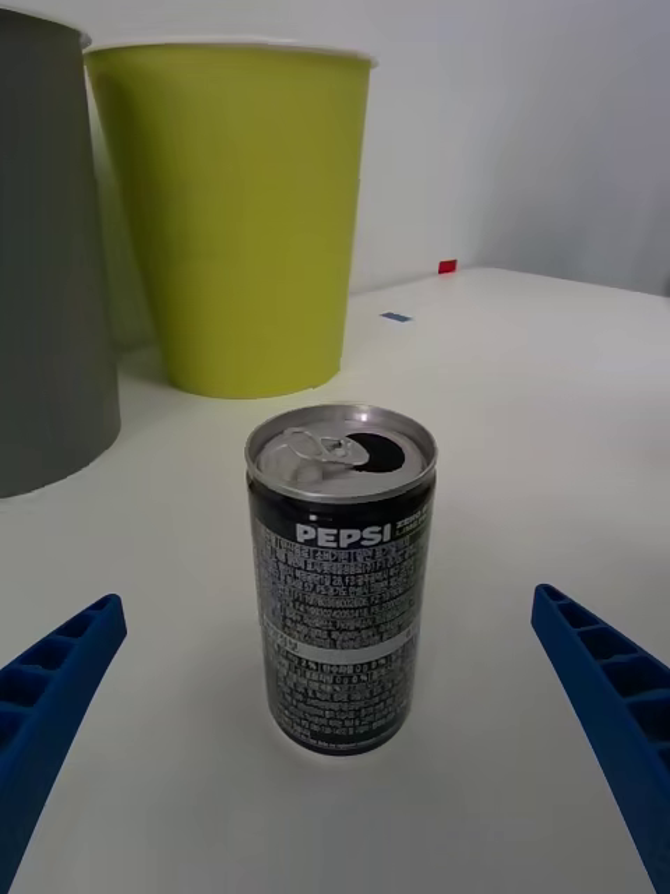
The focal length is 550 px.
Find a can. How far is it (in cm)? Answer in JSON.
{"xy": [344, 595], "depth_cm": 14.1}
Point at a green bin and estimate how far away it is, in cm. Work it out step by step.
Location: (236, 217)
Opposite edges: (229, 45), (229, 398)
Size in the image = 398 − 45 = 353 px
True size ≈ 22.8 cm
Depth = focal length × true size / size in the image = 550 × 22.8 / 353 = 35.5 cm
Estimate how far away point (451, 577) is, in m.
0.256
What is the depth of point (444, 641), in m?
0.222
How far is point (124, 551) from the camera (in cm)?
27.1
